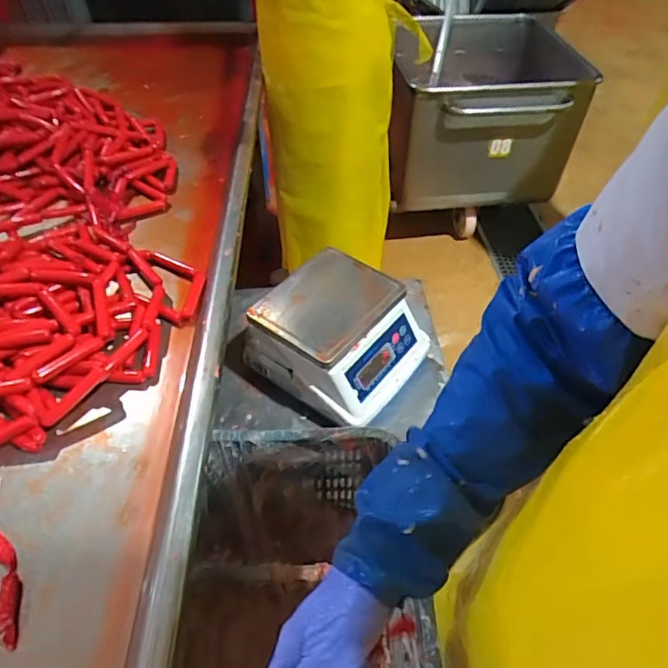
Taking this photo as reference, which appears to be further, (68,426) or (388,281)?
(388,281)

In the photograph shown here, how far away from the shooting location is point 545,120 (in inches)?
71.98

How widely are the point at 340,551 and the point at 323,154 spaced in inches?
47.83

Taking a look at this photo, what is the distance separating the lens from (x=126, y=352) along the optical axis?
739 mm

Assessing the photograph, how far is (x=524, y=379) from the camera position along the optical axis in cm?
40.8

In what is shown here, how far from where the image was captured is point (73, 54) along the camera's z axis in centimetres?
157.6

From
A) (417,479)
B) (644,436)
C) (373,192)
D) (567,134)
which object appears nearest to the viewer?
(644,436)

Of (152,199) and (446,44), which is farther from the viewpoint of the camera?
(446,44)

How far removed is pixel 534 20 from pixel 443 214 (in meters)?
0.949

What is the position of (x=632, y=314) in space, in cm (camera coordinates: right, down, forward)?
(18.1, -1.2, 31.8)

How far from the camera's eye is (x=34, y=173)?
3.374ft

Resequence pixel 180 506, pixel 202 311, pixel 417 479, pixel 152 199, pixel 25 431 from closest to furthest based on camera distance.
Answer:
pixel 417 479, pixel 180 506, pixel 25 431, pixel 202 311, pixel 152 199

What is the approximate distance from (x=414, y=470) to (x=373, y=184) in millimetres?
1289

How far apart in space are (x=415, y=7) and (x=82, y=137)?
66.74 inches

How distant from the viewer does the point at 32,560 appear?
564 mm

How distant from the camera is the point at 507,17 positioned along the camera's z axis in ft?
7.147

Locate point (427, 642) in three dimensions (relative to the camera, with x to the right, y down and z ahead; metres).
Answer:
(0.103, 0.341, 0.578)

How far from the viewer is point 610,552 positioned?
0.799ft

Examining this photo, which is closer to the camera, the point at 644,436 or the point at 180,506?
the point at 644,436

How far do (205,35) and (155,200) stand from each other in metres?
0.902

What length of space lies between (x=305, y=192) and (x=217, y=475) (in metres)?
0.947

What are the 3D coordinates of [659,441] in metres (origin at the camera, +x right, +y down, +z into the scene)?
(0.146, 0.048, 0.235)

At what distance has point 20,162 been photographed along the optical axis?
3.317 ft
